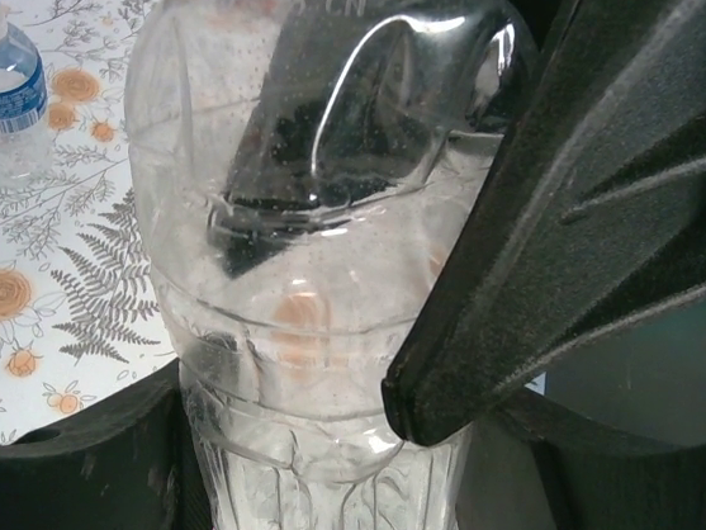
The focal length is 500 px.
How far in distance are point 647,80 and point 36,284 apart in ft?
1.37

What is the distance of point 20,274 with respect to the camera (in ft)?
1.20

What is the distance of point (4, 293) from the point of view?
1.167 ft

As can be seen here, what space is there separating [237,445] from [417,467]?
0.04 meters

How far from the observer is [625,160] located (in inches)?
2.72

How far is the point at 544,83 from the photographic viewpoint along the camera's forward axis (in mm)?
62

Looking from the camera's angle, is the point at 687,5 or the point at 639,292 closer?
the point at 687,5

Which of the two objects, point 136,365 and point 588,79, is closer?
point 588,79

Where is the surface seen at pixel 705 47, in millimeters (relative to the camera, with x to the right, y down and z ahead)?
(47, -29, 69)

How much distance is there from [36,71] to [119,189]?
0.13 meters

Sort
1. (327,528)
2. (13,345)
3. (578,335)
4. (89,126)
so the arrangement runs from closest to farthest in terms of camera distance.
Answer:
1. (578,335)
2. (327,528)
3. (13,345)
4. (89,126)

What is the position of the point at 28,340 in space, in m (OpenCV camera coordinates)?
(-0.239, 0.055, 0.349)

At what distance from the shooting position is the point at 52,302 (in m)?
0.37

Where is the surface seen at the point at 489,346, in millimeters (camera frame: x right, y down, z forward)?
(18, 11, 66)

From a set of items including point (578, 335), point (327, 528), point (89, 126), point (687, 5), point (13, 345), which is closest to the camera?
point (687, 5)

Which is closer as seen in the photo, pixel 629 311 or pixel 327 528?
pixel 629 311

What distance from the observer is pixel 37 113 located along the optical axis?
1.125 feet

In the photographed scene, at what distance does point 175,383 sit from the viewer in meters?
0.10

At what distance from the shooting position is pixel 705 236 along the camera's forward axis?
8.8 centimetres

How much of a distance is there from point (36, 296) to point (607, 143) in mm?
409

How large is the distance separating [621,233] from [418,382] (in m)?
0.04

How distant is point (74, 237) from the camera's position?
396 millimetres

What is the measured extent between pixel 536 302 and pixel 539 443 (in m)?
0.02
